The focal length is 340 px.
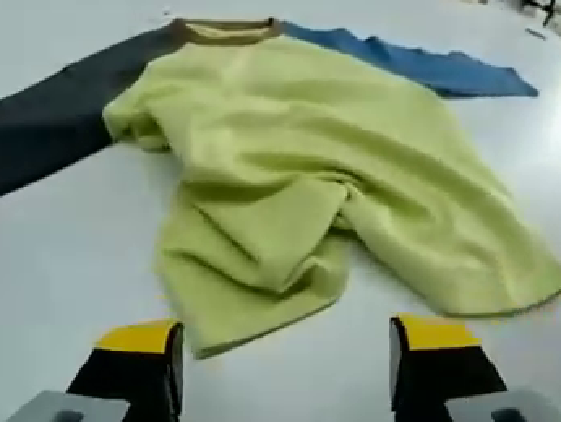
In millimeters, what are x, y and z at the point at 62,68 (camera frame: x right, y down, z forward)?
(-225, -136, 277)

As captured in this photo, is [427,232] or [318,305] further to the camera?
[427,232]

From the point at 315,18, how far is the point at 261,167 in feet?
1.158

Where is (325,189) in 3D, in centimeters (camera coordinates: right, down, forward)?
(2.6, -1.3, 19.8)

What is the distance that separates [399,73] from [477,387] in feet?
1.205

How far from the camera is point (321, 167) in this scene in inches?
8.60

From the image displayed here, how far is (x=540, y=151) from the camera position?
0.310 meters

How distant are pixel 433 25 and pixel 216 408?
70.5cm

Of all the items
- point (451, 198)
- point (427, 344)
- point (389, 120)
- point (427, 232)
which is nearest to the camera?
point (427, 344)

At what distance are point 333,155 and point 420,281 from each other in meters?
0.103

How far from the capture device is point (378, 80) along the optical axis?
323 millimetres

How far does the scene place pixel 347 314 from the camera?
171 mm

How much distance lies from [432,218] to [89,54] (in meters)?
0.362

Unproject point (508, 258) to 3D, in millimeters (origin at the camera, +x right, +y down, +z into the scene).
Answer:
(157, 38, 201)

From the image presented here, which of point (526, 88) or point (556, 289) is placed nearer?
point (556, 289)

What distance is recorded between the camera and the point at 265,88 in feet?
0.901

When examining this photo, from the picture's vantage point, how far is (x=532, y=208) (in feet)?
0.795

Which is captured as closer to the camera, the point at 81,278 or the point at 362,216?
the point at 81,278

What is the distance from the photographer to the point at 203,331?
0.492ft

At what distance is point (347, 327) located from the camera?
0.166m

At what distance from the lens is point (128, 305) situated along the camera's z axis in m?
0.154

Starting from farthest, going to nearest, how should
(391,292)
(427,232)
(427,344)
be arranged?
(427,232)
(391,292)
(427,344)

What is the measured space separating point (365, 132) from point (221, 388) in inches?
8.10
